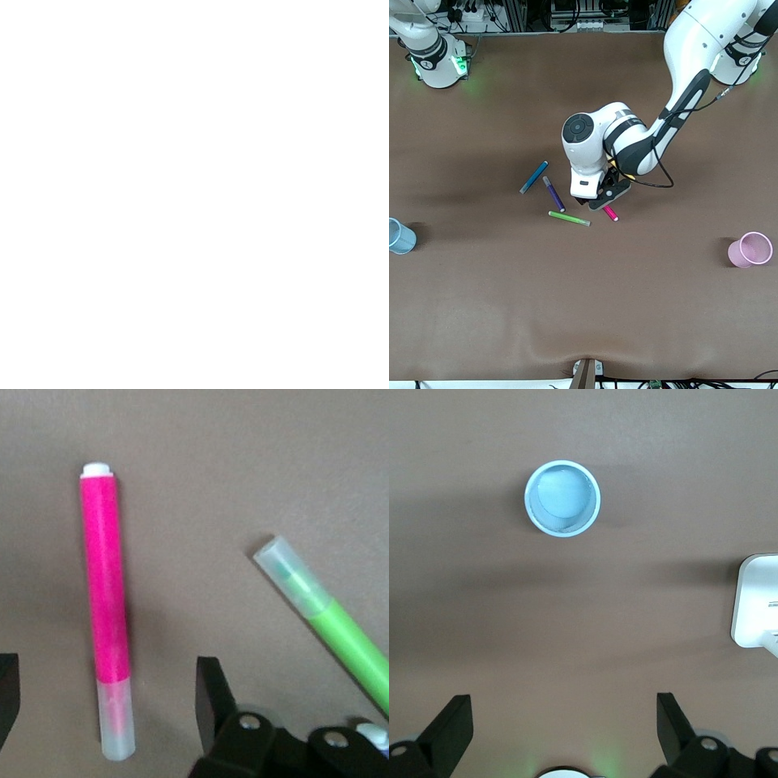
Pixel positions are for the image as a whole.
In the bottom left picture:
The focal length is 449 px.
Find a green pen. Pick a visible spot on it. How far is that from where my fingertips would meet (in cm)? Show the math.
Where the fingertips would meet: at (107, 693), depth ≈ 16.4 cm
Green pen: at (369, 675), depth ≈ 18.6 cm
Forward = object depth − fingertip depth = 18.6 − 16.4 = 2.2 cm
Right of the fingertips ≈ 10.8 cm
Down from the fingertips ≈ 0.1 cm
Straight-line distance = √(forward² + right² + down²) = √(2.2² + 10.8² + 0.1²) = 11.0 cm
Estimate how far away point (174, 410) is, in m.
0.201
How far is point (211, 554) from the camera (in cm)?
20.1
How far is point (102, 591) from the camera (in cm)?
19.7
